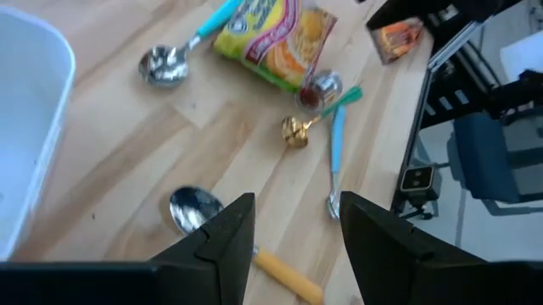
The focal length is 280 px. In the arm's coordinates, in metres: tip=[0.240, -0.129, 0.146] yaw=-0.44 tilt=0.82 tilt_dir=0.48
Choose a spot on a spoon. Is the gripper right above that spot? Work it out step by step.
Spoon: pixel (195, 206)
Spot straight below the gripper: (191, 218)
Error right in the image ≈ 0.002 m
Error up in the image ≈ 0.010 m
Image right, in the arm's axes = (cos(yaw), sin(yaw)) = (cos(-0.44), sin(-0.44)) = (0.905, -0.426)
Image up, in the arm's axes = (-sin(yaw), cos(yaw)) = (0.426, 0.905)
Move = error right * image right + error up * image up = 0.002 * (0.905, -0.426) + 0.010 * (0.426, 0.905) = (0.006, 0.008) m
New position = tip + move = (0.240, -0.129) + (0.006, 0.008) = (0.246, -0.121) m
Distance to move = sqrt(0.006^2 + 0.008^2) = 0.010 m
Lined up (within 0.02 m)? 0.010 < 0.02, so yes
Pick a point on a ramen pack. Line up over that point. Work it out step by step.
Ramen pack: pixel (272, 37)
Spot straight below the gripper: (191, 218)
Error right in the image ≈ 0.064 m
Error up in the image ≈ 0.187 m
Image right, in the arm's axes = (cos(yaw), sin(yaw)) = (cos(-0.44), sin(-0.44)) = (0.905, -0.426)
Image up, in the arm's axes = (-sin(yaw), cos(yaw)) = (0.426, 0.905)
Move = error right * image right + error up * image up = 0.064 * (0.905, -0.426) + 0.187 * (0.426, 0.905) = (0.138, 0.142) m
New position = tip + move = (0.240, -0.129) + (0.138, 0.142) = (0.378, 0.013) m
Distance to move = sqrt(0.138^2 + 0.142^2) = 0.198 m
Lined up before moving (within 0.02 m)? 0.198 >= 0.02, so no
